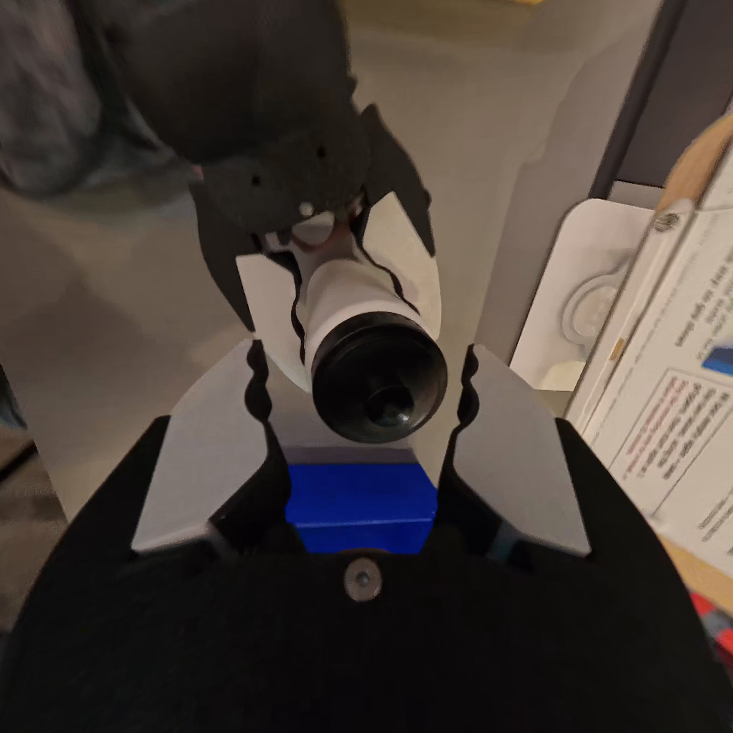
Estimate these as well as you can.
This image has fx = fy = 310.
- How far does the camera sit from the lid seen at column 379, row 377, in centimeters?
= 13.2
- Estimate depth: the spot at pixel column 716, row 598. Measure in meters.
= 0.242
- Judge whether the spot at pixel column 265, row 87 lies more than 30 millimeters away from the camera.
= yes
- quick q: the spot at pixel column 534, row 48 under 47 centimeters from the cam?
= yes
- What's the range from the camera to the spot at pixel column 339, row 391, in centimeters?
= 13.6
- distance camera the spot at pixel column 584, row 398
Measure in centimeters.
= 26.2
